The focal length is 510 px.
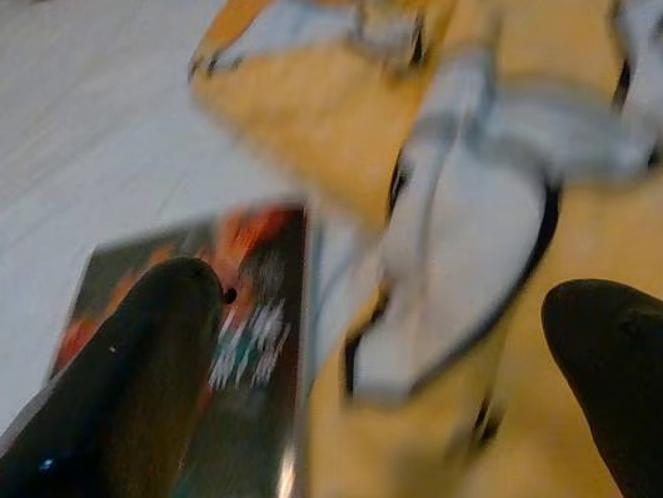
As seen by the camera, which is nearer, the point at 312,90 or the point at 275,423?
the point at 275,423

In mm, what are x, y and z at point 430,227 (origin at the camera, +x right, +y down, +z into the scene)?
(33, -7, 169)

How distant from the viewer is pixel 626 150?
0.681 ft

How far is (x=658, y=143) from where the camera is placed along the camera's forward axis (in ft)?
0.679

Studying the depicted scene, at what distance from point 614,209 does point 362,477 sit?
0.418 ft

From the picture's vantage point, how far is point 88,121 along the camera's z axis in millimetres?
487

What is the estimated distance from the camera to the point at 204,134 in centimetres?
38.0

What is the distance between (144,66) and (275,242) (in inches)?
14.79

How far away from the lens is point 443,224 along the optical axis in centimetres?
16.8

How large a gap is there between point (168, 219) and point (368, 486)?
220 millimetres

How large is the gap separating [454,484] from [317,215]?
5.78 inches

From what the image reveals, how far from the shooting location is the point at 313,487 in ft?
0.553

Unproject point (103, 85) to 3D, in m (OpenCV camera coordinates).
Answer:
(-0.241, -0.172, 0.544)

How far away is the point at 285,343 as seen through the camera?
0.214 metres

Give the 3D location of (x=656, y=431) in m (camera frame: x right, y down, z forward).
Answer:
(0.046, 0.026, 0.070)

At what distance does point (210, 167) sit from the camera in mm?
345

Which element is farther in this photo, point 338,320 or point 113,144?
point 113,144

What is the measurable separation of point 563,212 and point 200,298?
133 millimetres

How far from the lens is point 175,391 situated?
0.078 m

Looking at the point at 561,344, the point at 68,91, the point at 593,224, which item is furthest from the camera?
the point at 68,91

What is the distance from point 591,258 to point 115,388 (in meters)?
0.153

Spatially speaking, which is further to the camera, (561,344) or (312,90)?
(312,90)

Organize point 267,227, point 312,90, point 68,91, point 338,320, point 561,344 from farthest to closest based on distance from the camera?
point 68,91 → point 312,90 → point 267,227 → point 338,320 → point 561,344
